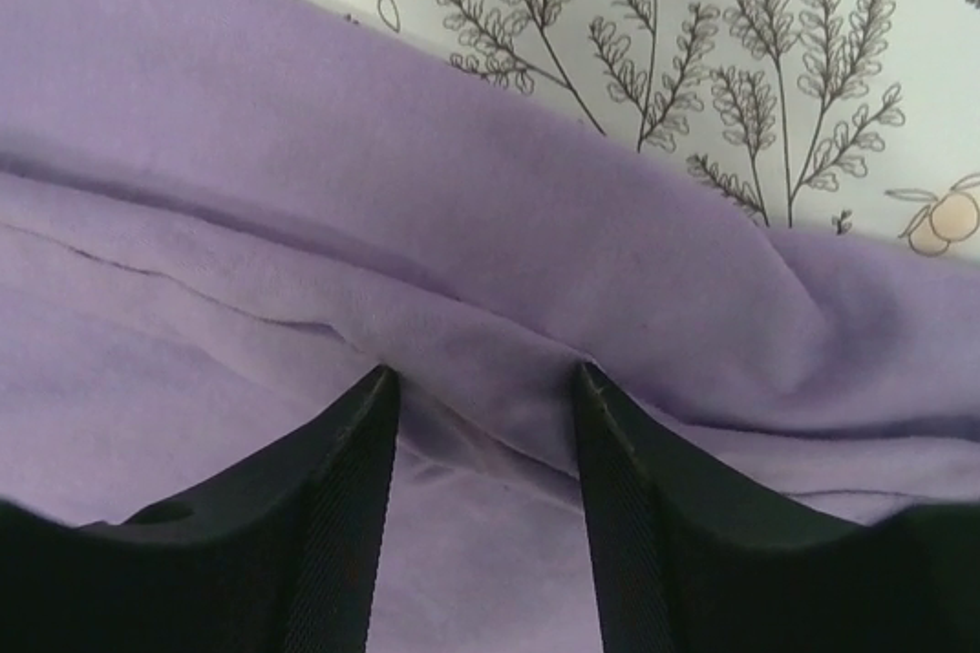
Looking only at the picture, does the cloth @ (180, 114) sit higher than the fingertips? Yes.
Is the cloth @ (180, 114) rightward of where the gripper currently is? no
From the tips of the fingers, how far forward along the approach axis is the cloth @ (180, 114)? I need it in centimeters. Roughly 3.6 cm ahead of the tips.
